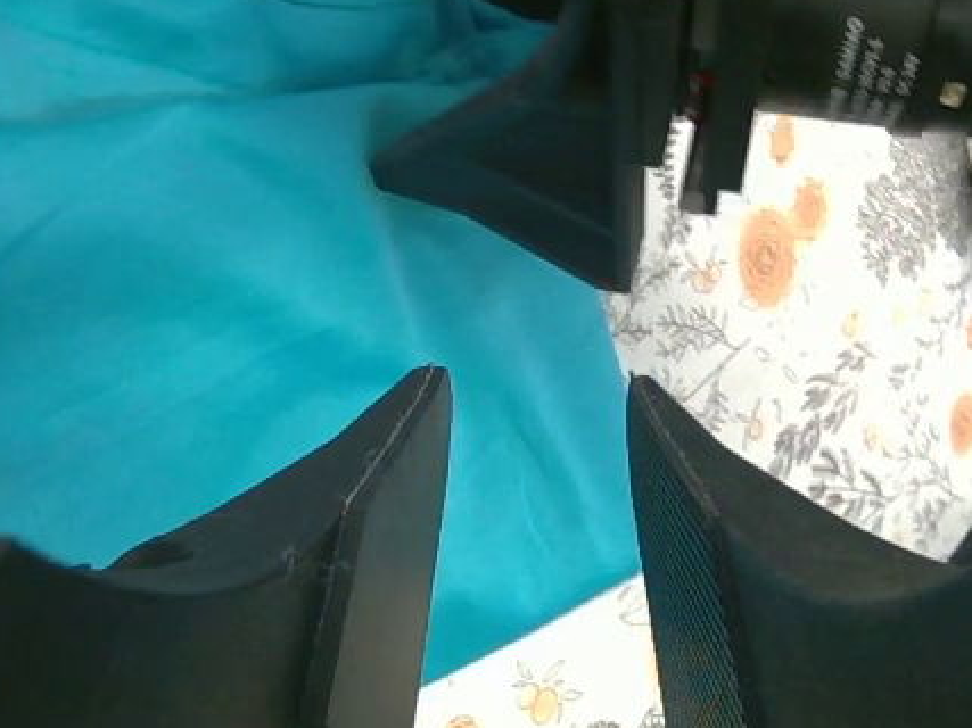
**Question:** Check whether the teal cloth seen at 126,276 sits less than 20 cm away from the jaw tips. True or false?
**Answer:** True

